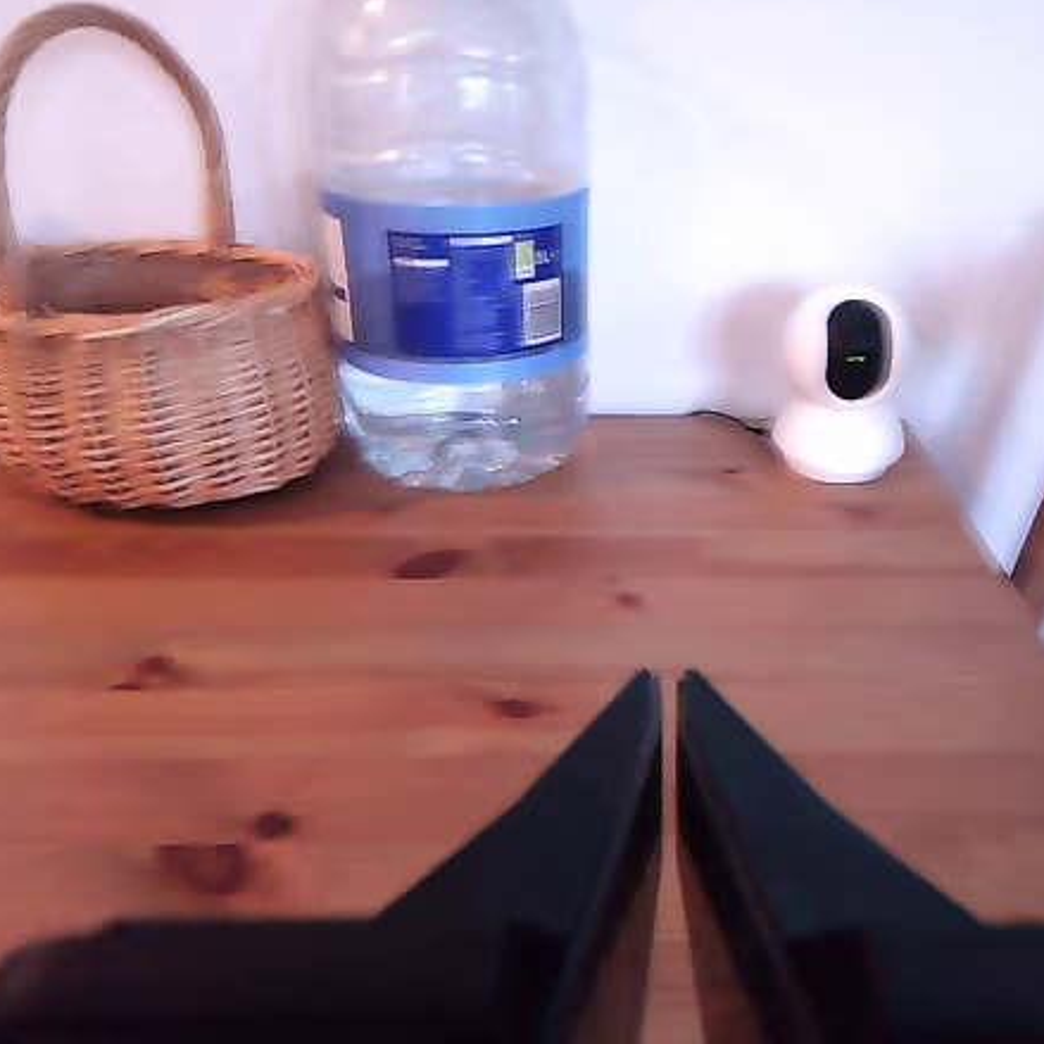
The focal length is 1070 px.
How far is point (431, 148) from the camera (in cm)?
55.7
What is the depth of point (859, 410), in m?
0.662
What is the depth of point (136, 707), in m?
0.456
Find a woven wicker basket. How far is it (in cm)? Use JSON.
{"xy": [136, 376], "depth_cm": 56.1}
